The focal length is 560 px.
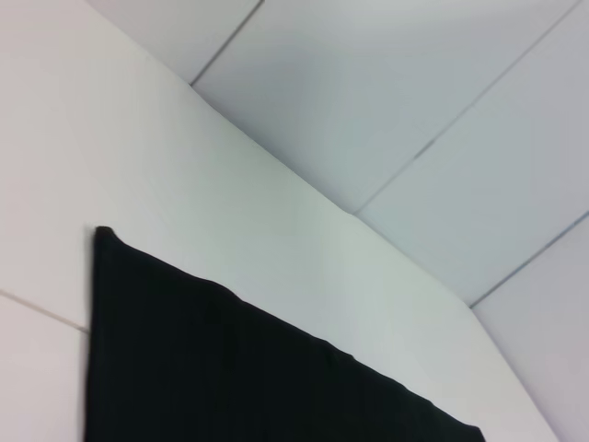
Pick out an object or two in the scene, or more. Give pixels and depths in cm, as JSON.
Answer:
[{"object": "black shirt", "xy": [230, 368], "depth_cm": 38.9}]

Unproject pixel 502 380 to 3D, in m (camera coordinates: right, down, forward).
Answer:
(0.358, 0.261, 0.944)

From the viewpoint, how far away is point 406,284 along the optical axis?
3.027 ft

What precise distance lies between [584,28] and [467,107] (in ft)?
0.679

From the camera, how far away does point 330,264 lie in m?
0.711

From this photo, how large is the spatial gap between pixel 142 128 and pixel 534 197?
76.4 centimetres

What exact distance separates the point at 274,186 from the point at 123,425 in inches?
20.26

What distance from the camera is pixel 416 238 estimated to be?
1.047 meters

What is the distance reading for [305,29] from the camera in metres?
0.787

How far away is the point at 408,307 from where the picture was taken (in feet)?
2.733

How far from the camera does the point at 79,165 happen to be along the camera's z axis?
1.428 ft

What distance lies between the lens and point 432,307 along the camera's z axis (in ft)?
3.095

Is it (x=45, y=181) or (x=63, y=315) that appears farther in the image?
(x=45, y=181)

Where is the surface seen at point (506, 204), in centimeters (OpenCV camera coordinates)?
(40.2, -3.7, 104.0)

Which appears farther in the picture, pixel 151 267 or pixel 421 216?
pixel 421 216

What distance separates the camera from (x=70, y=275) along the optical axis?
1.116 ft

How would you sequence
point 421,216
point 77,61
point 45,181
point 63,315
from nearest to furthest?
point 63,315 → point 45,181 → point 77,61 → point 421,216

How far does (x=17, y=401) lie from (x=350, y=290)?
0.480m
